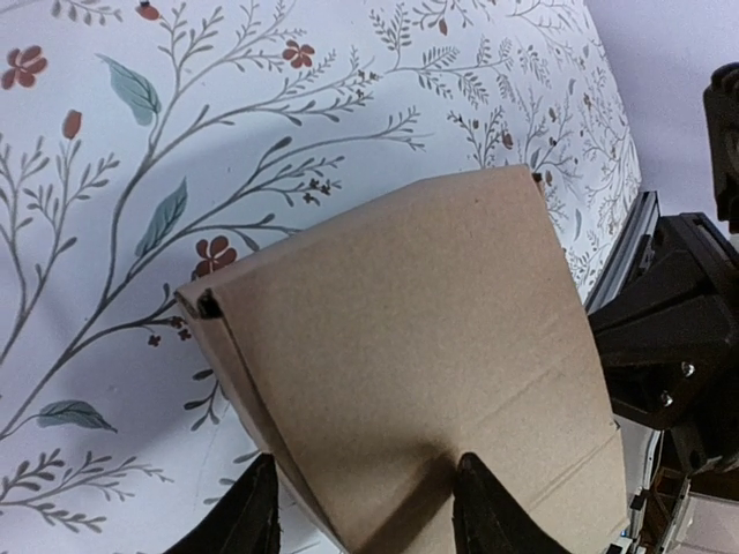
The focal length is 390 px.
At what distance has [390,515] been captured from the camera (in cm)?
8.5

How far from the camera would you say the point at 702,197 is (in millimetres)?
433

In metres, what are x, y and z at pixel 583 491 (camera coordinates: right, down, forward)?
(0.074, 0.075, 0.106)

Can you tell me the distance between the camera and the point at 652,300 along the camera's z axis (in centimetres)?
11.6

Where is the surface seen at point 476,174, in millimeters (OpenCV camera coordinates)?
(32, -28, 108)

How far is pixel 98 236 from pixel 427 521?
126mm

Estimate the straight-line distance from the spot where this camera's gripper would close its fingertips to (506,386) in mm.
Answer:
45

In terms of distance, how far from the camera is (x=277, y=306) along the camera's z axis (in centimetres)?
8.1

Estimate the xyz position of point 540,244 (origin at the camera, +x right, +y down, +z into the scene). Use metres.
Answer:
(0.053, -0.008, 0.112)

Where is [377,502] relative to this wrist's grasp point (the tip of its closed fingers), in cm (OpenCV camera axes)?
(0.2, 0.3, -0.9)

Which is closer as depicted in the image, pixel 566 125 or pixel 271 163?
pixel 271 163

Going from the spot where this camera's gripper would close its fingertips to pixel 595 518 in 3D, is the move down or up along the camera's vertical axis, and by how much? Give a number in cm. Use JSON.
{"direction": "down", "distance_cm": 3.8}

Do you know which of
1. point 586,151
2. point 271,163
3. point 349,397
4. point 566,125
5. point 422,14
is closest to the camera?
point 349,397

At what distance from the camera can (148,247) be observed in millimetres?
112

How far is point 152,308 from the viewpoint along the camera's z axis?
11.3cm

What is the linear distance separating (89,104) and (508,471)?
0.171 metres

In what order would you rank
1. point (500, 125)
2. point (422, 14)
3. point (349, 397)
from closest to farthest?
point (349, 397)
point (422, 14)
point (500, 125)

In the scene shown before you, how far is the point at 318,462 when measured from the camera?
8.0 cm

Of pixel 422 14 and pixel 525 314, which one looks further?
pixel 422 14

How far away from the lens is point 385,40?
6.61 inches

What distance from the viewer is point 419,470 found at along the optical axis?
8.9 centimetres

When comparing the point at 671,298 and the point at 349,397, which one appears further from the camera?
the point at 671,298

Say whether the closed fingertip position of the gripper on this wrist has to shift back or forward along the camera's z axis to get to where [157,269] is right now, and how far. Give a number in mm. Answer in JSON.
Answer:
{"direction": "forward", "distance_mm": 21}

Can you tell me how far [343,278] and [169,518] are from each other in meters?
0.114

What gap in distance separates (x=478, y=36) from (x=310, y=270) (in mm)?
215

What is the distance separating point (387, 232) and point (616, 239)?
370 millimetres

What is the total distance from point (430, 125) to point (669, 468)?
334.2 cm
